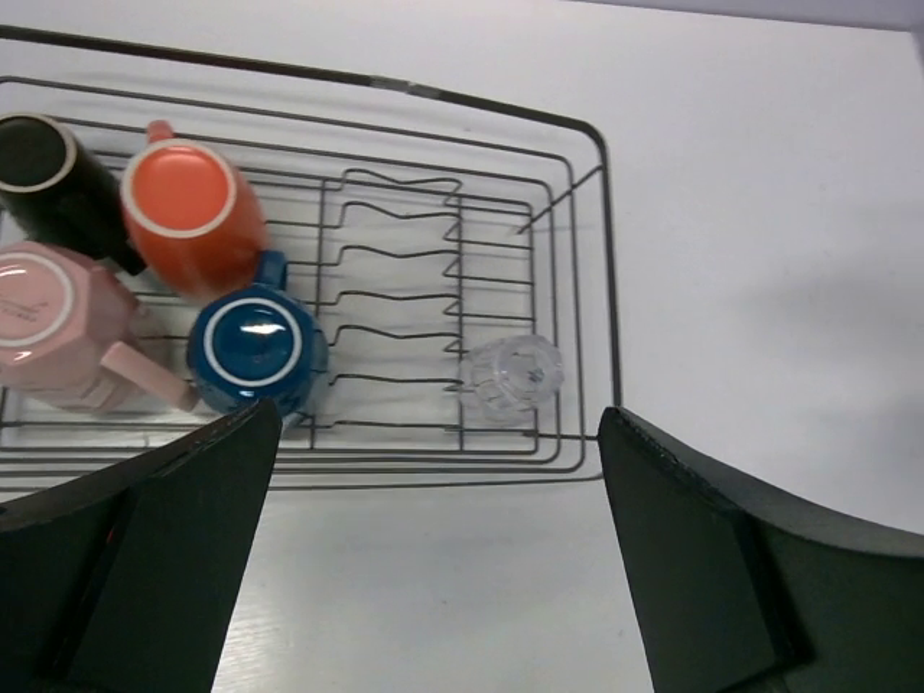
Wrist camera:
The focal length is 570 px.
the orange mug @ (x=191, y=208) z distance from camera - 30.4 centimeters
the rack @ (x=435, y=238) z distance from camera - 47.5 centimeters
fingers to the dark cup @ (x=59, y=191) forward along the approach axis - 18.5 centimeters
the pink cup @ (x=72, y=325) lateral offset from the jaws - left: 18.3 centimeters
